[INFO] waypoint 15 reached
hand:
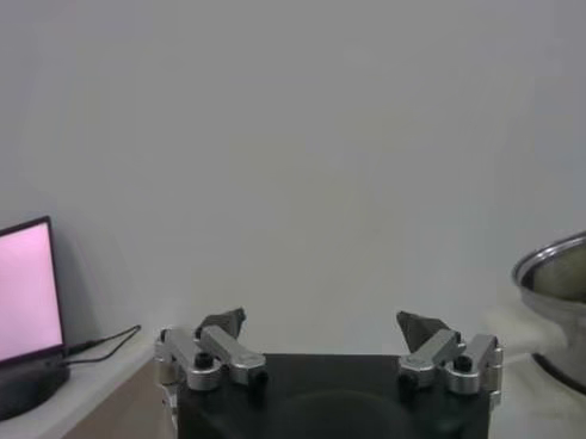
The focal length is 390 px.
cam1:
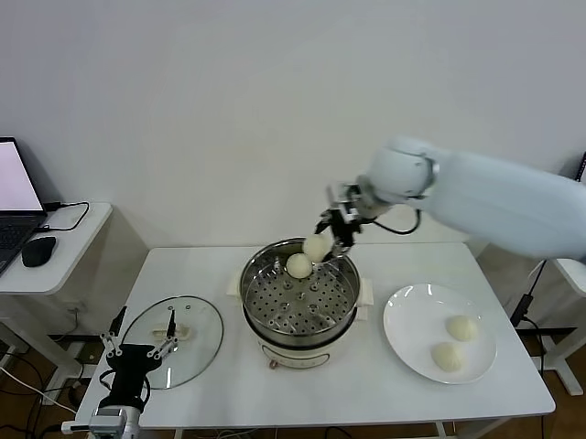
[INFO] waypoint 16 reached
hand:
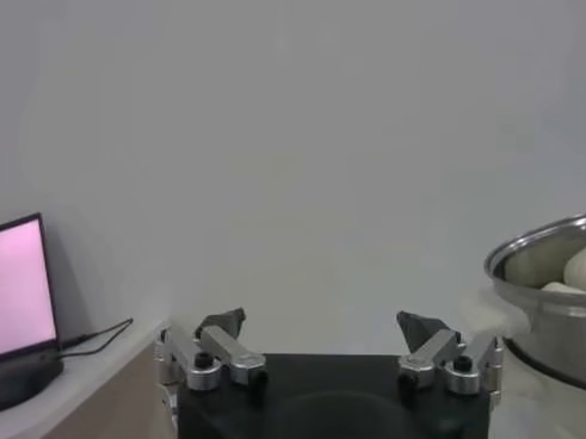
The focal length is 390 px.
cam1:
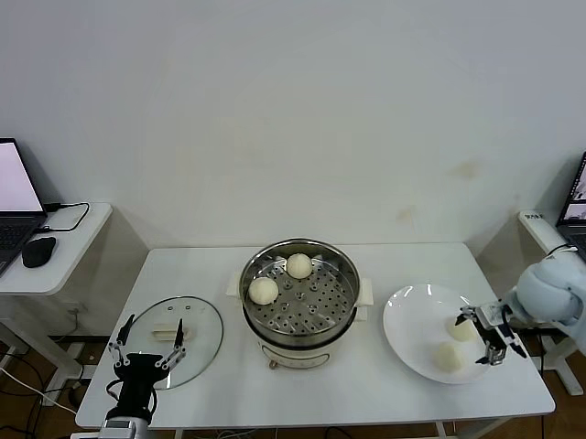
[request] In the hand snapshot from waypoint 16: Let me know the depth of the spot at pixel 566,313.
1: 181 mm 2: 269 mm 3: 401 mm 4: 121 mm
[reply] 2
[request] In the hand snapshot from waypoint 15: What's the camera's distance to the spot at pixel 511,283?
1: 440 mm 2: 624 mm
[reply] 2
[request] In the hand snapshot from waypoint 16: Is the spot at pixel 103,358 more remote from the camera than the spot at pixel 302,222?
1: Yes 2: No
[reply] 2
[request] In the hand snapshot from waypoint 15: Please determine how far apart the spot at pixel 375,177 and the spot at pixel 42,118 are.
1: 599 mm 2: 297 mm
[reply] 1
